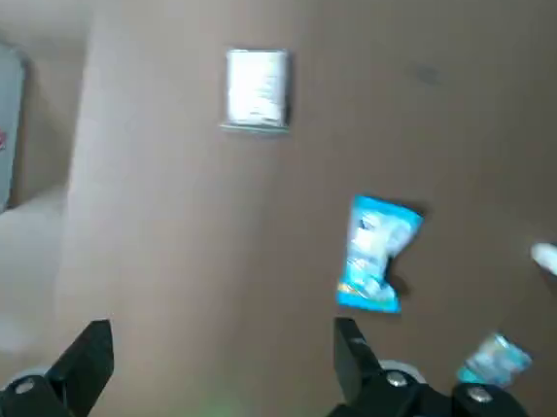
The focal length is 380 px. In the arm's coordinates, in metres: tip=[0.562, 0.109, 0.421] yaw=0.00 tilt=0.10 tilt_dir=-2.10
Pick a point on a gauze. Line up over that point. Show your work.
Gauze: pixel (258, 88)
Spot straight below the gripper: (256, 170)
Offset right in the image ~ 0.003 m
Offset up in the image ~ 0.117 m
Image right, in the arm's axes = (cos(yaw), sin(yaw)) = (cos(0.00), sin(0.00)) = (1.000, 0.000)
Image up, in the arm's axes = (-sin(yaw), cos(yaw)) = (0.000, 1.000)
Move = offset right * image right + offset up * image up = 0.003 * (1.000, 0.000) + 0.117 * (0.000, 1.000) = (0.003, 0.117) m
Target = tip + move = (0.562, 0.109) + (0.003, 0.117) = (0.565, 0.226) m
Distance to move = sqrt(0.003**2 + 0.117**2) = 0.117 m
Already lined up (within 0.02 m)? 0.117 >= 0.02, so no
